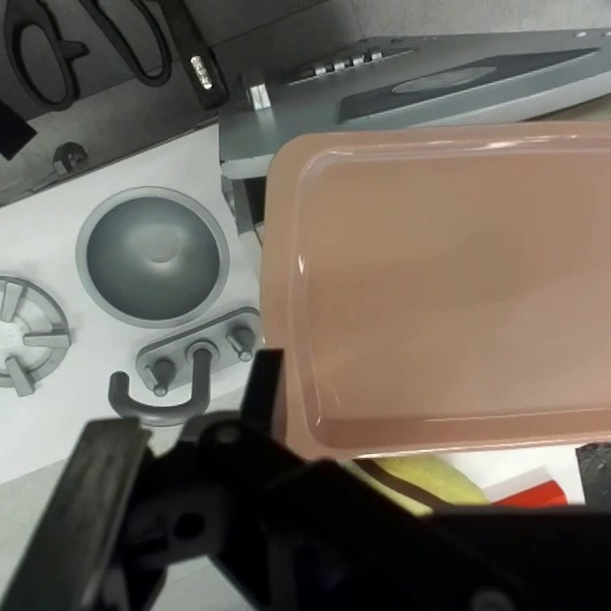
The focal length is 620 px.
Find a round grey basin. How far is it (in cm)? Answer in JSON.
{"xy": [152, 238], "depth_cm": 69.7}
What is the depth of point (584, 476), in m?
0.410
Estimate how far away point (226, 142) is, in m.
0.335
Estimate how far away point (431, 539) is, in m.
0.084
